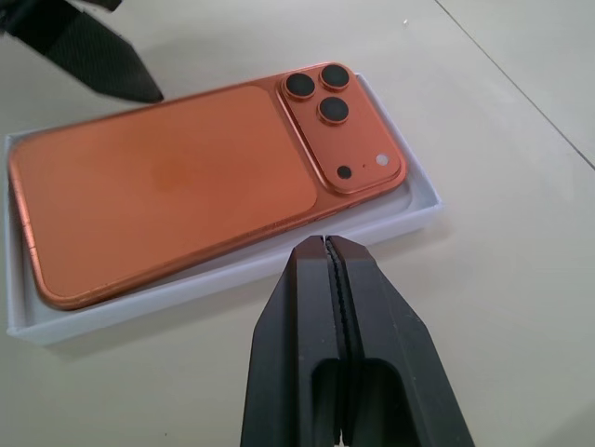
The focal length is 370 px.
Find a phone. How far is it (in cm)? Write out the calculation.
Location: (312, 132)
Endpoints: (24, 233), (379, 114)
Size in pixels = √((379 - 24)² + (233 - 114)²) = 374 px
Real size ≈ 16.7 cm
Distance from the camera = focal length · real size / size in pixels = 370 · 16.7 / 374 = 16.5 cm
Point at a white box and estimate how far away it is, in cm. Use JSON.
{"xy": [407, 209], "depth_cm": 18.3}
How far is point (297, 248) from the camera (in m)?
0.08
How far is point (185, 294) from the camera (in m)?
0.15
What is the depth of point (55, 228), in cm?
14.0
